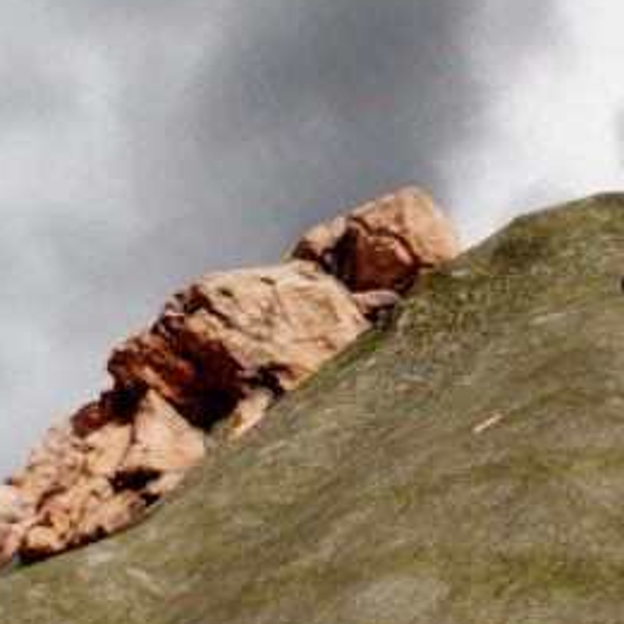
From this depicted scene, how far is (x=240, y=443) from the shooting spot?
143 feet

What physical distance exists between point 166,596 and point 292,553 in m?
6.90

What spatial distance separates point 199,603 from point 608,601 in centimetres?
1201

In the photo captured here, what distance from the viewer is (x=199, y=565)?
78.2ft

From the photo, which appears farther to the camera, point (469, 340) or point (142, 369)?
point (142, 369)

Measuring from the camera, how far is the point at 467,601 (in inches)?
436

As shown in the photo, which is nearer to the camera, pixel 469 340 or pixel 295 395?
pixel 469 340

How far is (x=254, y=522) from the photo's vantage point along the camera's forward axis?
25554 mm

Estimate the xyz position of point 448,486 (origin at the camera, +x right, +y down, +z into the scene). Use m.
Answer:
(2.97, 3.79, 15.97)

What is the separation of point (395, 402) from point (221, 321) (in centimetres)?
2239

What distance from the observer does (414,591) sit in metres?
12.0

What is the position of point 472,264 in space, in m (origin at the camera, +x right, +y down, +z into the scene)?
(10.01, -2.81, 46.28)

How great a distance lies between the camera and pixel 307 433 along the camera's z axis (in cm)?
3364

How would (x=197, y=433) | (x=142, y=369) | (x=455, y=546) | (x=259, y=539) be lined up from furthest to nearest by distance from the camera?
1. (x=142, y=369)
2. (x=197, y=433)
3. (x=259, y=539)
4. (x=455, y=546)

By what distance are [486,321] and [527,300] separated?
2.46 m

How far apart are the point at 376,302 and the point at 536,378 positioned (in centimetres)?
3192

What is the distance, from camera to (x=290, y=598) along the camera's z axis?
1466cm

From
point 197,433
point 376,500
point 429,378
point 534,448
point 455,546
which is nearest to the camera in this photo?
point 455,546

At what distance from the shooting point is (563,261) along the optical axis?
38.0 m

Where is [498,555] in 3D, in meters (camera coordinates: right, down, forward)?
(3.06, 4.01, 11.97)

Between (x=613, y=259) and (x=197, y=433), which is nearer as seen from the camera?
(x=613, y=259)

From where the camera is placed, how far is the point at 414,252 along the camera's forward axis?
175ft

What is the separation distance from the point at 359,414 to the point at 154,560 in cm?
1156
